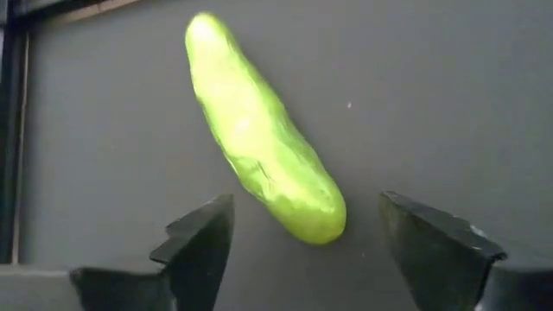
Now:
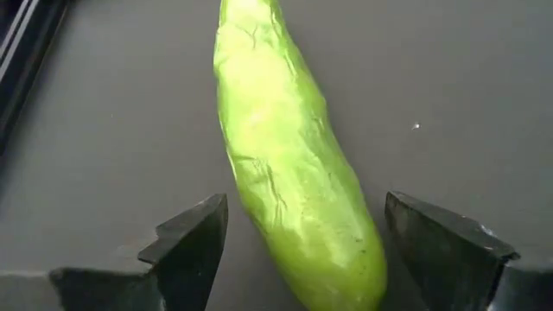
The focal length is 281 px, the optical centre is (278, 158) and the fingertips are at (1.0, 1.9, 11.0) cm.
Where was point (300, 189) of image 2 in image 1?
[283, 170]
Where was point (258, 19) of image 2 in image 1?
[220, 53]
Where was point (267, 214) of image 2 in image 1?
[265, 191]
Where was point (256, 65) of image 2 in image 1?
[228, 89]
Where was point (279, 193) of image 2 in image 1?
[269, 176]
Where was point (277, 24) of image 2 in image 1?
[234, 51]
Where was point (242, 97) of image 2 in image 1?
[225, 114]
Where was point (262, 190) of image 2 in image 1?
[257, 176]
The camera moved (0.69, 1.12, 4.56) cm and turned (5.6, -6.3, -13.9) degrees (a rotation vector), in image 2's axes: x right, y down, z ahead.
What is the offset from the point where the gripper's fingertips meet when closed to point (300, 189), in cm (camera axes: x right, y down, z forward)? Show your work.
Same point in image 1: (283, 170)
Lens distortion: small
Corrected for the turn = (283, 170) rotated by (-5.6, 6.3, 13.9) degrees = (308, 202)
Disparity in y = 202 − 189 = 13 px
Pixels from centre = 202 − 158 = 44 px
Depth = (focal length × move down − pixels from centre × move ahead) ÷ disparity = (281 × 1.12 − 44 × 4.56) ÷ 13 = (314.72 − 200.64) ÷ 13 = 114.08 ÷ 13 = 8.8 cm
Right of the camera = (x − centre x) × depth ÷ focal length = (300 − 278) × 8.8 ÷ 281 = 0.7 cm
Down from the camera = (y − centre y) × depth ÷ focal length = (189 − 158) × 8.8 ÷ 281 = 1.0 cm
From the fingertips = (right, down, depth) − fingertips = (0.7, 1.0, 8.8) − (1.0, 1.9, 11.0) = (-0.3, -0.9, -2.2) cm
Between the fingers? maybe
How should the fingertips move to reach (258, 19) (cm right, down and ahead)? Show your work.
Same point in image 1: (220, 53)
Lens distortion: small
Corrected for the turn = (220, 53) rotated by (-5.6, 6.3, 13.9) degrees = (275, 77)
Disparity in y = 77 − 19 = 58 px
Pixels from centre = 77 − 158 = -81 px
Depth = (focal length × move down − pixels from centre × move ahead) ÷ disparity = (281 × 1.12 − (-81) × 4.56) ÷ 58 = (314.72 − (-369.36)) ÷ 58 = 684.08 ÷ 58 = 11.8 cm
Right of the camera = (x − centre x) × depth ÷ focal length = (258 − 278) × 11.8 ÷ 281 = -0.8 cm
Down from the camera = (y − centre y) × depth ÷ focal length = (19 − 158) × 11.8 ÷ 281 = -5.8 cm
From the fingertips = (right, down, depth) − fingertips = (-0.8, -5.8, 11.8) − (1.0, 1.9, 11.0) = (-1.8, -7.7, 0.8) cm
Between the fingers? no
